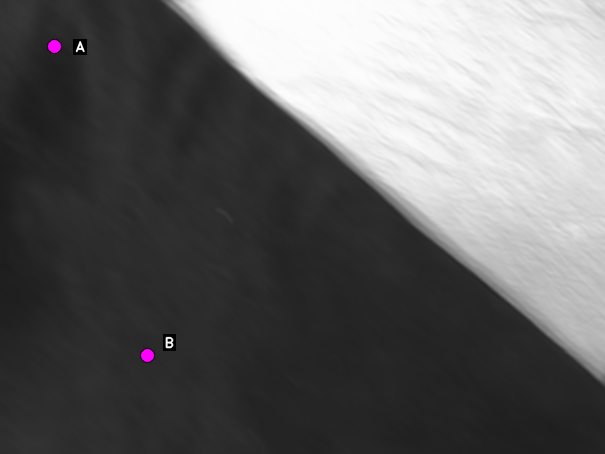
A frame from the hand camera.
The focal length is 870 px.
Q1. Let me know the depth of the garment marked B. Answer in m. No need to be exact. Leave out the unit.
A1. 0.17

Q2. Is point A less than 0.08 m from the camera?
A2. No.

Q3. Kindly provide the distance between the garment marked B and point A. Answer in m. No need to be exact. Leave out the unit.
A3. 0.06

